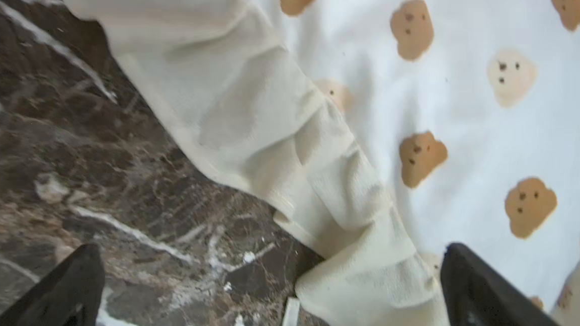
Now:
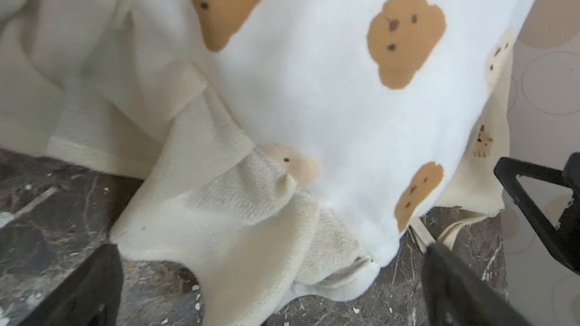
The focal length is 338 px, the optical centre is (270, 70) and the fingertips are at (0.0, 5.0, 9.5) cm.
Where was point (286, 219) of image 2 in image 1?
[426, 310]
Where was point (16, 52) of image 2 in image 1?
[296, 161]
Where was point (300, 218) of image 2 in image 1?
[436, 311]
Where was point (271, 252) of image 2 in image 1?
out of view
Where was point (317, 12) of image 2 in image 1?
[476, 178]
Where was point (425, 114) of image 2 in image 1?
[537, 260]
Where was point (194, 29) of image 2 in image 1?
[397, 171]
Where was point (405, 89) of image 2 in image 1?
[526, 239]
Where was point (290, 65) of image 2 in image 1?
[453, 207]
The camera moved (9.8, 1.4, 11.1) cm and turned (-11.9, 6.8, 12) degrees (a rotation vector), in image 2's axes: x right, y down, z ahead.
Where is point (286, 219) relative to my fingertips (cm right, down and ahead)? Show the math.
Same point in image 1: (426, 310)
Lens distortion: small
Without the rotation = (426, 310) rotated by (11.9, -6.8, -12) degrees = (399, 182)
Shift in x = 399 − 286 = 113 px
Pixels from centre = 399 − 270 = 129 px
Depth = (focal length × move right − pixels from centre × move ahead) ÷ shift = (338 × 9.8 − 129 × 11.1) ÷ 113 = (3312.4 − 1431.9) ÷ 113 = 1880.5 ÷ 113 = 16.6 cm
Right of the camera ≈ 0.8 cm
Down from the camera ≈ 6.8 cm
Offset = (right, down, depth) − fingertips = (0.8, 6.8, 16.6) − (0.0, 5.0, 9.5) = (0.8, 1.8, 7.1) cm
Between the fingers? no
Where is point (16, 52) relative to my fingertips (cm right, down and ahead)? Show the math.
Same point in image 1: (296, 161)
Lens distortion: small
Without the rotation = (296, 161) rotated by (11.9, -6.8, -12) degrees = (266, 86)
Shift in x = 266 − 16 = 250 px
Pixels from centre = 266 − 270 = -4 px
Depth = (focal length × move right − pixels from centre × move ahead) ÷ shift = (338 × 9.8 − (-4) × 11.1) ÷ 250 = (3312.4 − (-44.4)) ÷ 250 = 3356.8 ÷ 250 = 13.4 cm
Right of the camera = (x − centre x) × depth ÷ focal length = (16 − 270) × 13.4 ÷ 338 = -10.1 cm
Down from the camera = (y − centre y) × depth ÷ focal length = (52 − 70) × 13.4 ÷ 338 = -0.7 cm
Offset = (right, down, depth) − fingertips = (-10.1, -0.7, 13.4) − (0.0, 5.0, 9.5) = (-10.1, -5.7, 3.9) cm
Between the fingers? no
